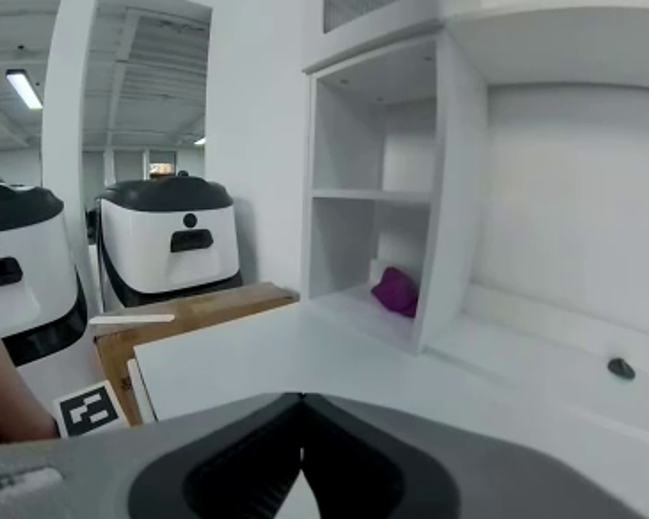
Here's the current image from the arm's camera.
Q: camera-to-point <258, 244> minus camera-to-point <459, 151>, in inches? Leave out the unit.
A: 32.7
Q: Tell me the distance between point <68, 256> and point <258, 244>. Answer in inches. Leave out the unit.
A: 30.0
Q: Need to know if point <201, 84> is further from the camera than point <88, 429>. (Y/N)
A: Y
